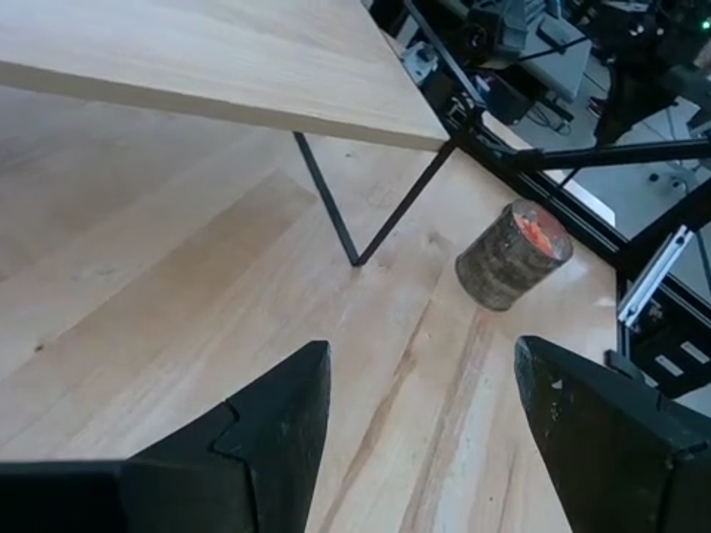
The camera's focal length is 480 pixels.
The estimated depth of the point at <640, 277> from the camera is 62.7 centimetres.
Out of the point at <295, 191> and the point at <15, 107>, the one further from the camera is the point at <295, 191>.
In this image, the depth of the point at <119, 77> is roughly 21.5 centimetres.
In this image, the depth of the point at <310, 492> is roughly 8.7 centimetres.
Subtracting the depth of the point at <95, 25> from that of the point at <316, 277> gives 17.0 centimetres.
